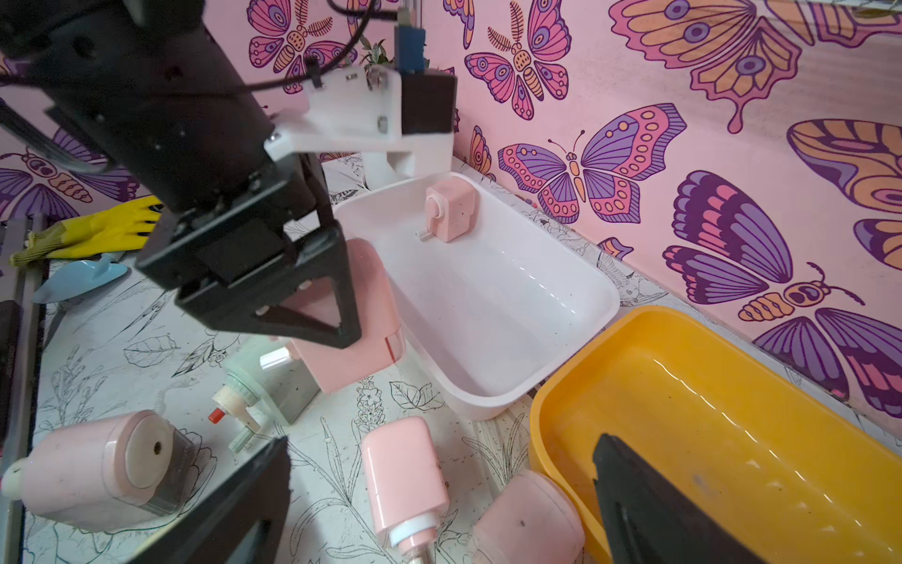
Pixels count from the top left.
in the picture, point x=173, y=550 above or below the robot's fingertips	Below.
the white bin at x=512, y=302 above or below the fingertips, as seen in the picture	Above.
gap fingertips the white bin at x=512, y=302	36.7 cm.
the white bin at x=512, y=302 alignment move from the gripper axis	9.5 cm to the right, 14.2 cm down.
